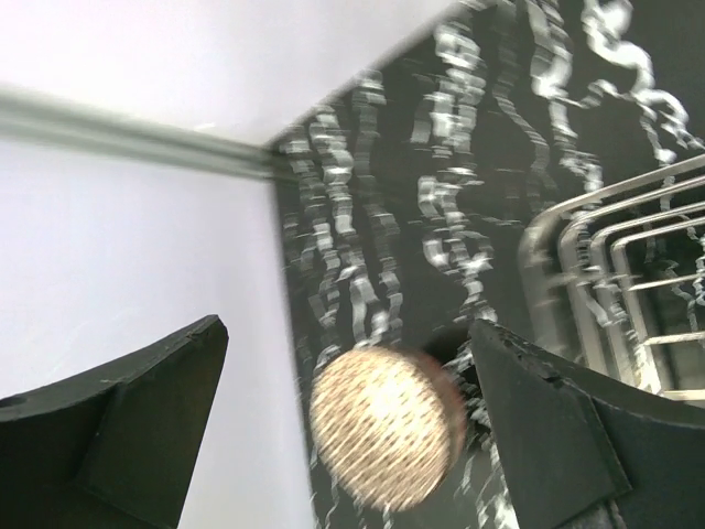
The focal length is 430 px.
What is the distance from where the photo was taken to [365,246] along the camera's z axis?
421 millimetres

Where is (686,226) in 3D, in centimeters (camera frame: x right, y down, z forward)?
(19.2, -2.4, 24.5)

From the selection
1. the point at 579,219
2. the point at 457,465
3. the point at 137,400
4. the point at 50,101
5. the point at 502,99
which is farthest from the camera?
the point at 50,101

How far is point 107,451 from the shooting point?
0.252 ft

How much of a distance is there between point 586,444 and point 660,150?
24.8 cm

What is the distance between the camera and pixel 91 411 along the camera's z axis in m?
0.072

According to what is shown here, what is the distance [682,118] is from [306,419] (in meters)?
0.424

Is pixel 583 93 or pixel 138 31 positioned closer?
pixel 583 93

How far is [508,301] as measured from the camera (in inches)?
12.59

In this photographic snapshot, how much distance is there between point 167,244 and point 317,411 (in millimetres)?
238

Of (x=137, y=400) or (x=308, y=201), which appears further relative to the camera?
(x=308, y=201)

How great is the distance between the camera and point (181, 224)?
462 mm

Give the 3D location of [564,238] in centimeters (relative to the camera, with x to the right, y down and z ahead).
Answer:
(14.4, -2.0, 29.2)

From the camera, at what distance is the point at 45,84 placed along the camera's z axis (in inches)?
14.29

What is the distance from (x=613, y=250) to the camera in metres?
0.271

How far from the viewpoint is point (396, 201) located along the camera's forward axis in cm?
39.5

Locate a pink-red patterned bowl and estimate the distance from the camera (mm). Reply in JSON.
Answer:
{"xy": [386, 425], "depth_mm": 308}

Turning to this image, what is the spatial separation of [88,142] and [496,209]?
0.379m
